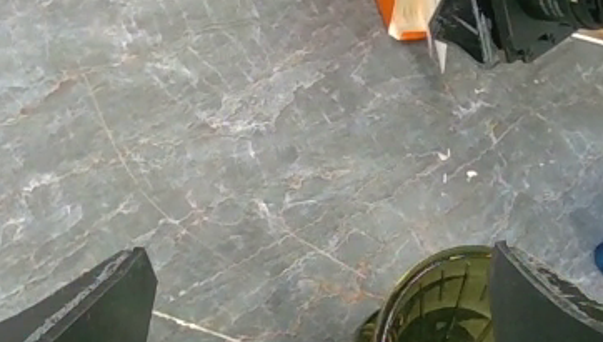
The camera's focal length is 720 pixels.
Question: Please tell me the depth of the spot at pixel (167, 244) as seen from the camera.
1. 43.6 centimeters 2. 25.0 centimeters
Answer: 1

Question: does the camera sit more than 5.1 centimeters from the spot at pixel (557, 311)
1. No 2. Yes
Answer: 2

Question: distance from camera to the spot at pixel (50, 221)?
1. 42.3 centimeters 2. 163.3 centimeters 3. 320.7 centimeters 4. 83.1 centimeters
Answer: 1

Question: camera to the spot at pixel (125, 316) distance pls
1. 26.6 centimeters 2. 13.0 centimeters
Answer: 2

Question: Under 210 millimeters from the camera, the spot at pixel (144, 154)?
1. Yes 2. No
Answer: 2

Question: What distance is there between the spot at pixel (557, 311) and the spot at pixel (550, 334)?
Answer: 0.4 centimeters

